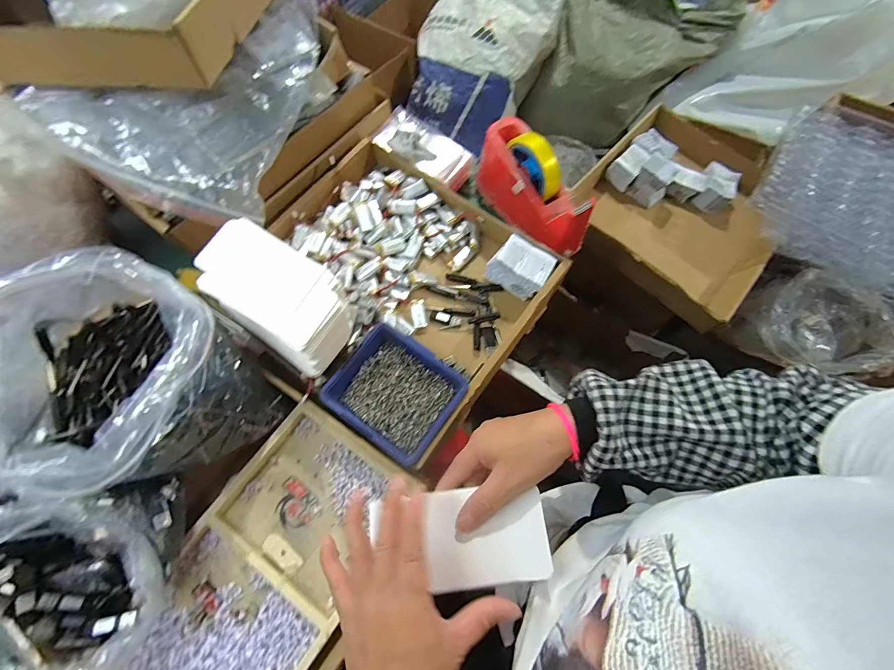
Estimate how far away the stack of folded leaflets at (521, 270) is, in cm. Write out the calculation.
Endpoints: (495, 253), (546, 283)
Physical size ≈ 8.4 cm
Size in pixels = √((546 - 495)² + (283 - 253)²) = 59 px
Focal length ≈ 380 px
Depth = focal length × physical size / size in pixels = 380 × 8.4 / 59 = 54.1 cm
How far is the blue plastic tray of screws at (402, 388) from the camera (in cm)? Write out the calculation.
Endpoints: (346, 359), (440, 432)
Physical size ≈ 15.0 cm
Size in pixels = √((440 - 346)² + (432 - 359)²) = 119 px
Depth = focal length × physical size / size in pixels = 380 × 15.0 / 119 = 47.9 cm
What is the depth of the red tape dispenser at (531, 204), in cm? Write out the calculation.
Endpoints: (484, 139), (583, 239)
Physical size ≈ 20.4 cm
Size in pixels = √((583 - 484)² + (239 - 139)²) = 141 px
Depth = focal length × physical size / size in pixels = 380 × 20.4 / 141 = 55.0 cm
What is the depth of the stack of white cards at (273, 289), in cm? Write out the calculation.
Endpoints: (210, 239), (344, 346)
Physical size ≈ 20.7 cm
Size in pixels = √((344 - 210)² + (346 - 239)²) = 171 px
Depth = focal length × physical size / size in pixels = 380 × 20.7 / 171 = 46.0 cm
